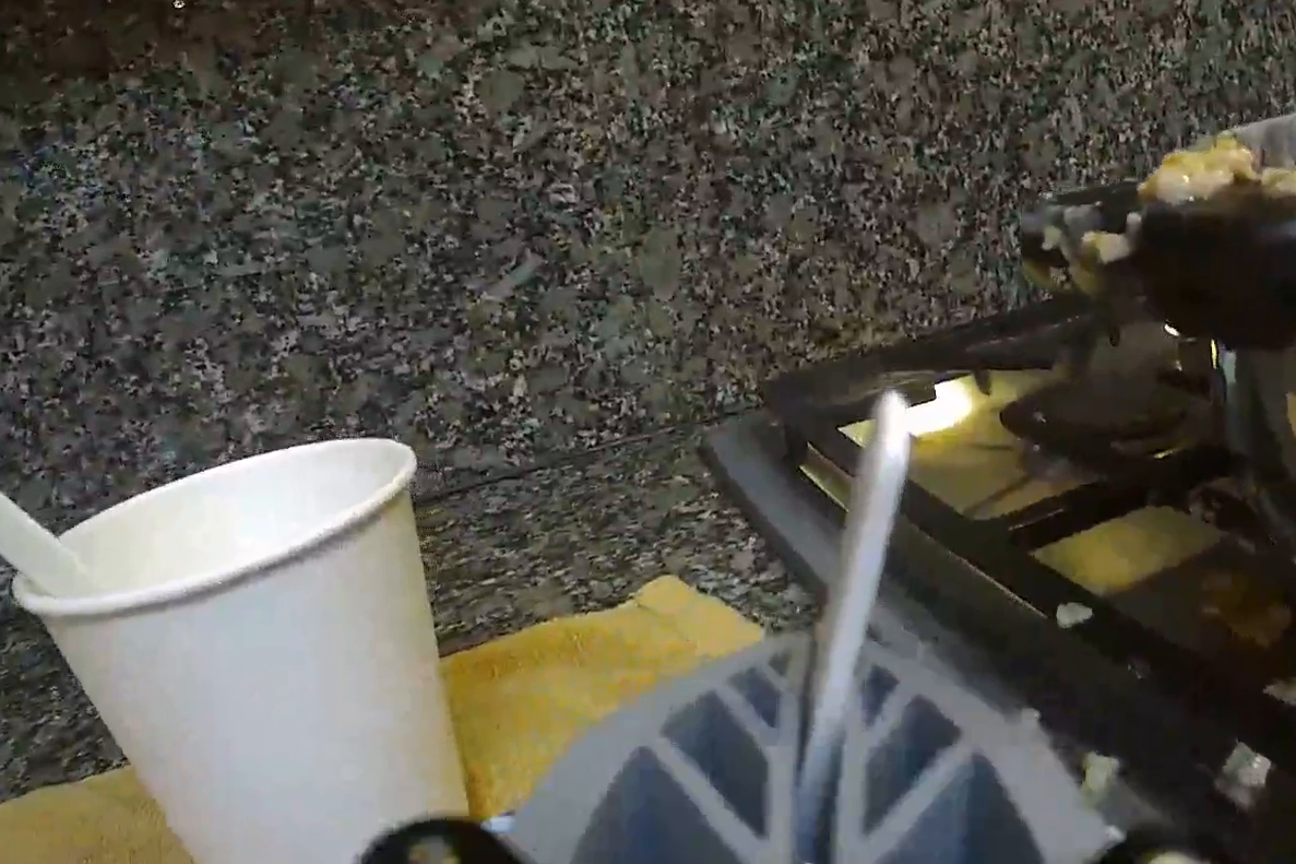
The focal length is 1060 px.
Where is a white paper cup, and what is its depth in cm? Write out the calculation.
Location: (253, 643)
Endpoints: (134, 766), (422, 571)
Size in the image = √((422 - 134)² + (766 - 571)²) = 348 px
Actual size ≈ 6.9 cm
Distance = focal length · actual size / size in the image = 1060 · 6.9 / 348 = 21.0 cm
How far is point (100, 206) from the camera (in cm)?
47.9
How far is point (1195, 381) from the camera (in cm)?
44.0
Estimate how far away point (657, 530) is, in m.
0.465
